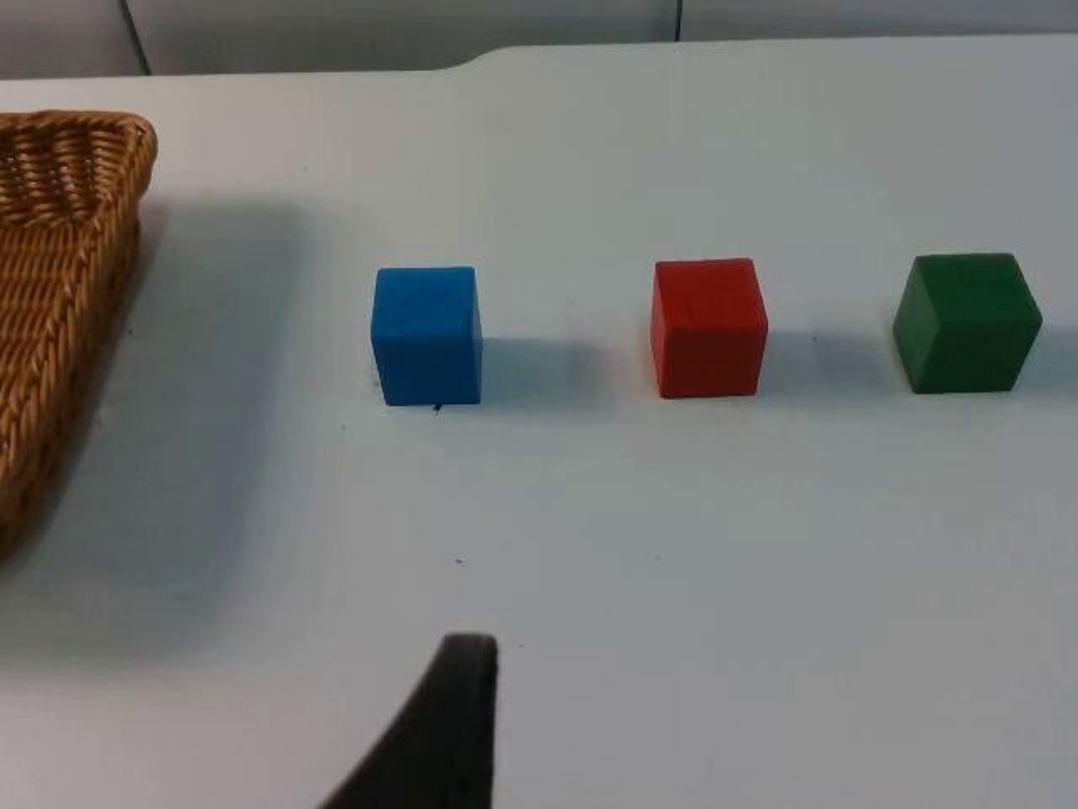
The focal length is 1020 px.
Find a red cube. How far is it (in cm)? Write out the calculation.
Location: (708, 326)
Opposite edges: (705, 259), (712, 396)
Size in pixels = √((712 - 705)² + (396 - 259)²) = 137 px
Actual size ≈ 6.9 cm
Depth = focal length × actual size / size in pixels = 1020 × 6.9 / 137 = 51.4 cm
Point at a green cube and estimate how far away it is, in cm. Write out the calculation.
Location: (964, 322)
Opposite edges: (893, 323), (1041, 323)
Size in pixels = 1041 - 893 = 148 px
Actual size ≈ 7.4 cm
Depth = focal length × actual size / size in pixels = 1020 × 7.4 / 148 = 51.0 cm
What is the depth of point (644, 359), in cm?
54.4
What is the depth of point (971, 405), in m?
0.52
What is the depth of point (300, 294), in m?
0.59
